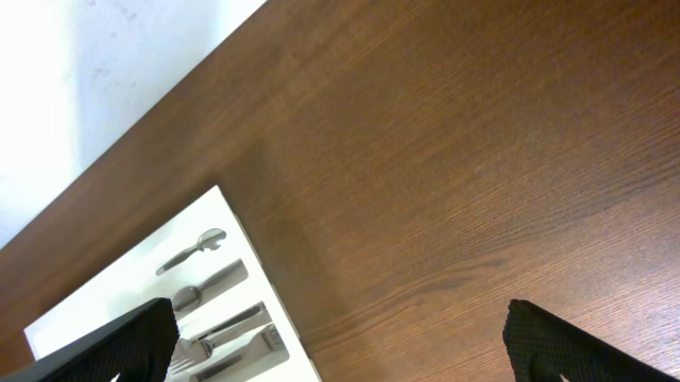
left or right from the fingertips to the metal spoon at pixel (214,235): Left
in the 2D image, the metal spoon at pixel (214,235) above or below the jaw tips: Above
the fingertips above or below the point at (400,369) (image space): Above
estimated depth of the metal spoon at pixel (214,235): 463 mm
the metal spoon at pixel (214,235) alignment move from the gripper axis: Left: 167 mm, then down: 176 mm
